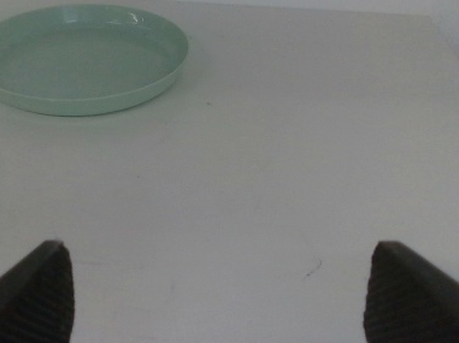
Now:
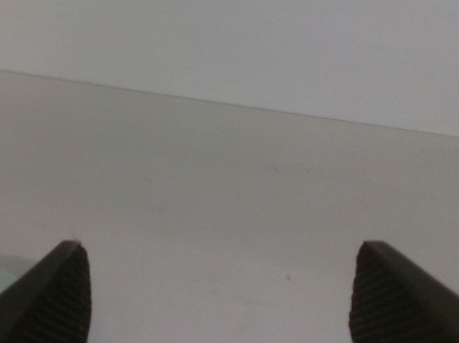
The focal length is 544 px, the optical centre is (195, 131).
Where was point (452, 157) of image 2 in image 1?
[359, 20]
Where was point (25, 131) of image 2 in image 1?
out of view
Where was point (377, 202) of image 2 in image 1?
[293, 50]
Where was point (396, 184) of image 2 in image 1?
[310, 39]
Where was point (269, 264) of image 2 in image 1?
[189, 92]
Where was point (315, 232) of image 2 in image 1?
[234, 70]
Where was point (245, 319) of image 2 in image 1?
[166, 130]
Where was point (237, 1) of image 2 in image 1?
out of view
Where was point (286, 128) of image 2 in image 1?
[199, 7]
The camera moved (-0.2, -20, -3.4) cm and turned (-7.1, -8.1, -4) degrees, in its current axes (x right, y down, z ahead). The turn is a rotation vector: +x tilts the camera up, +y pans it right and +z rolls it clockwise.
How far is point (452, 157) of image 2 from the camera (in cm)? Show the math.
Match in image 1: (359, 20)
Lens distortion: small
Corrected for the turn = (359, 20) rotated by (7.1, 8.1, 4) degrees = (465, -45)
Parallax in y = -45 − 157 = -202 px
Pixels from centre = -45 − 131 = -176 px
Depth = (focal length × move down − pixels from centre × move ahead) ÷ parallax = (544 × (-20) − (-176) × (-3.4)) ÷ (-202) = (-10880 − 598.4) ÷ (-202) = -11478.4 ÷ (-202) = 56.8 cm
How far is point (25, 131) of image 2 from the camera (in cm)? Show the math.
Match in image 1: out of view, so can't triangulate
Depth ≈ 59.4 cm
